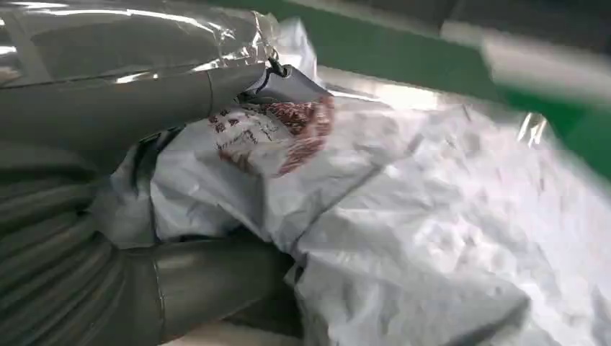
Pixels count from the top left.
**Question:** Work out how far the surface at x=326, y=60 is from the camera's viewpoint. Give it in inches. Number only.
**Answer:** 18.5

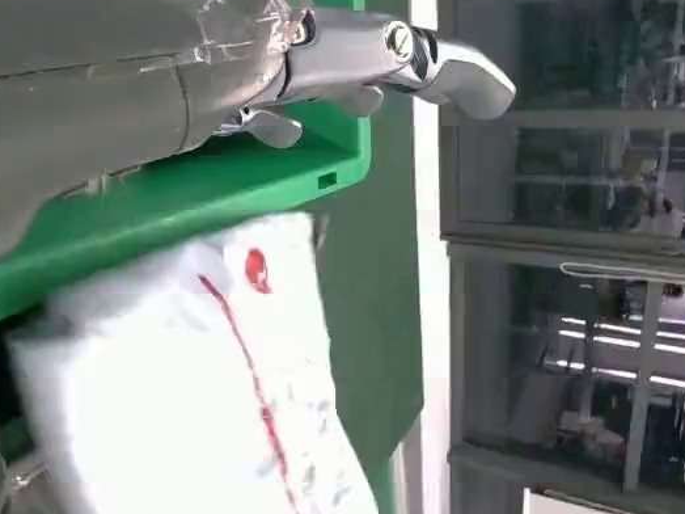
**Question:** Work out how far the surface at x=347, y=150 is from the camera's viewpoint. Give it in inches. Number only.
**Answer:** 14.0

